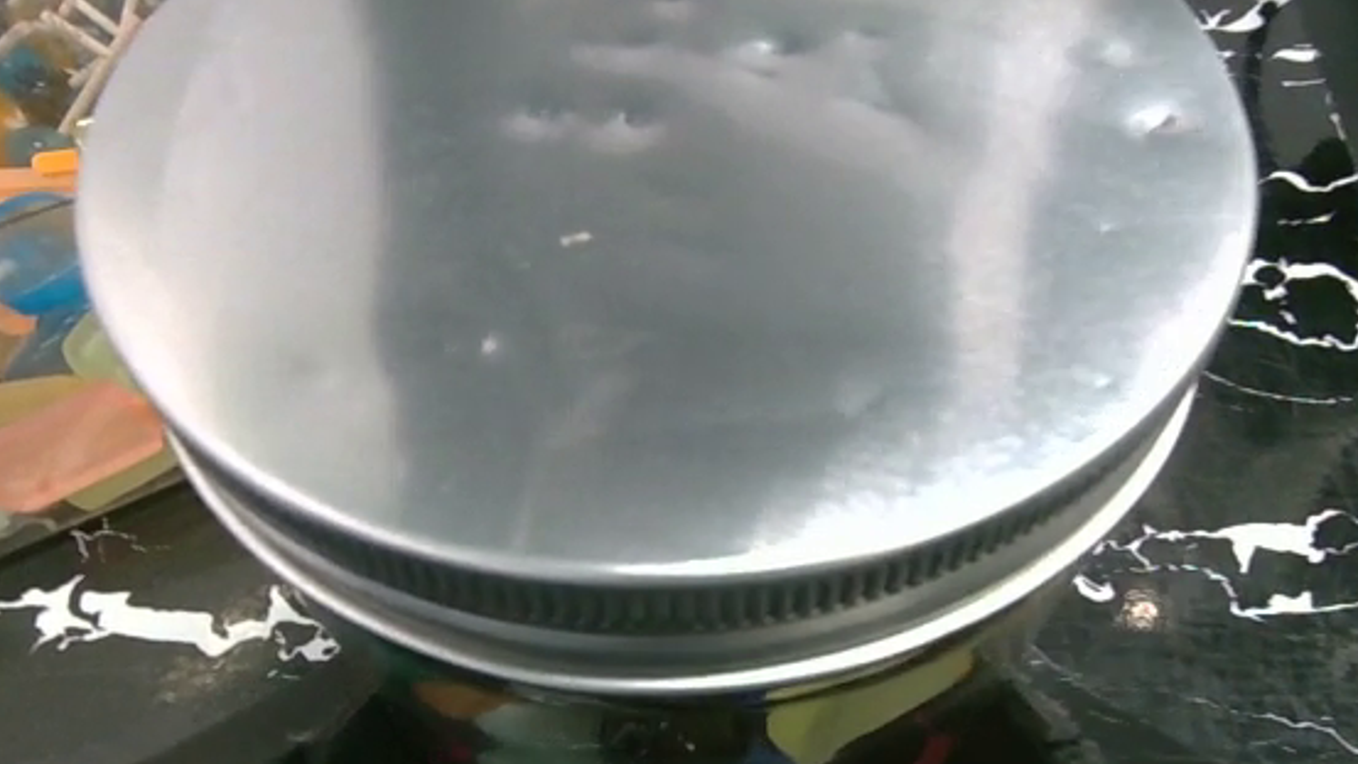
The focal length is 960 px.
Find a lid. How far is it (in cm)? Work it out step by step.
Position in the image: (620, 273)
Endpoints: (87, 276), (1238, 276)
Apparent size = 1238 - 87 = 1151 px
Physical size ~ 7.4 cm
Depth = focal length * physical size / apparent size = 960 * 7.4 / 1151 = 6.2 cm
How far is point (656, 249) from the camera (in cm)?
6.2
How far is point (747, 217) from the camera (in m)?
0.06
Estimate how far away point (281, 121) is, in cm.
6.6
